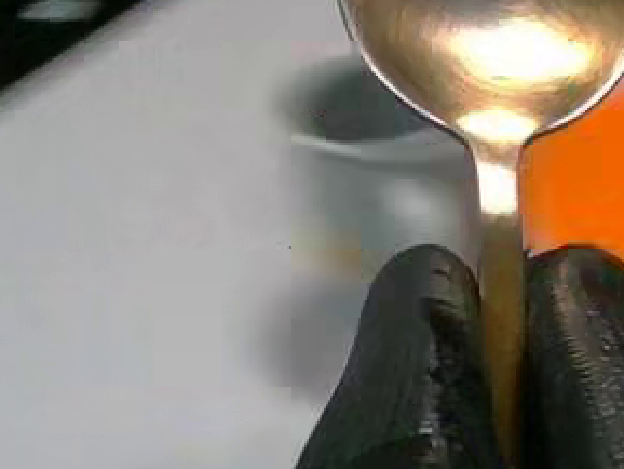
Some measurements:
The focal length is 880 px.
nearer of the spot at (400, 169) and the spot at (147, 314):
spot at (400, 169)
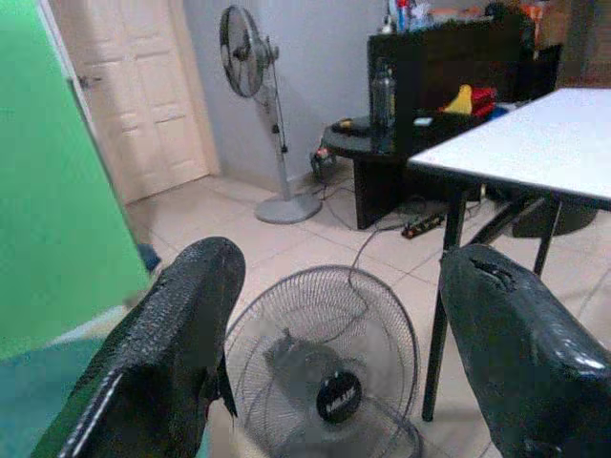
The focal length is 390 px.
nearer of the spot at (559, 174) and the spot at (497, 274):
spot at (497, 274)
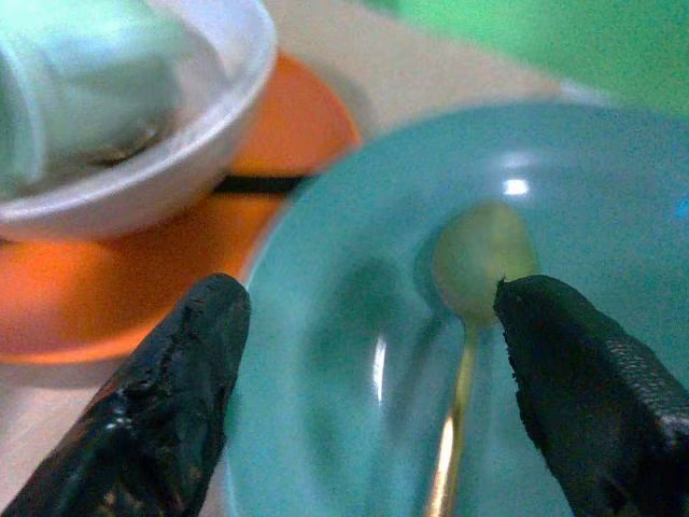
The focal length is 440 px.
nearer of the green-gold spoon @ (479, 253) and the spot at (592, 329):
spot at (592, 329)
